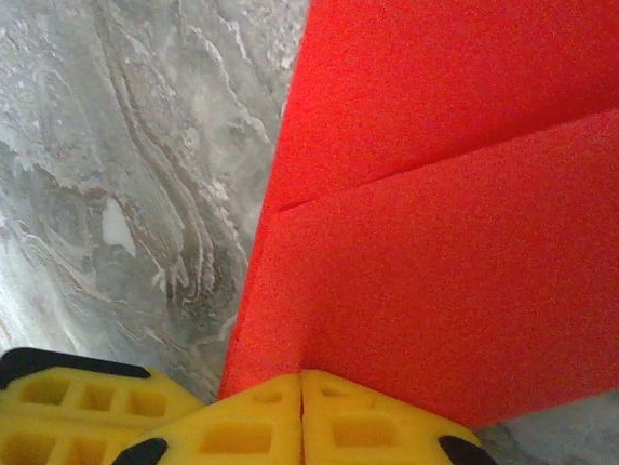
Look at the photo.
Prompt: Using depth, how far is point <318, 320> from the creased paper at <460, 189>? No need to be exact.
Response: 0.04 m

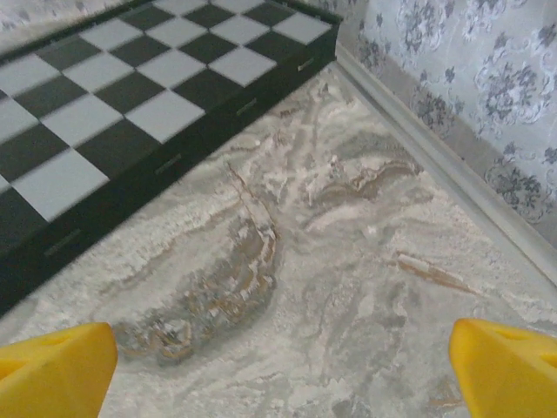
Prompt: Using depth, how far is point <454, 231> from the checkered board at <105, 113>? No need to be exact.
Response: 0.26 m

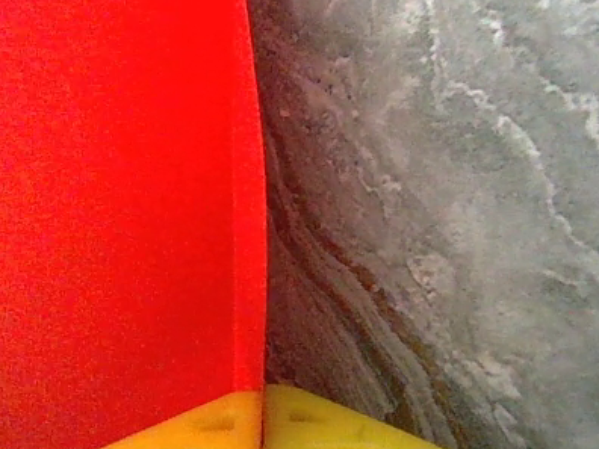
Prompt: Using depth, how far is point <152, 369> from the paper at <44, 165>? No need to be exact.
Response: 0.04 m

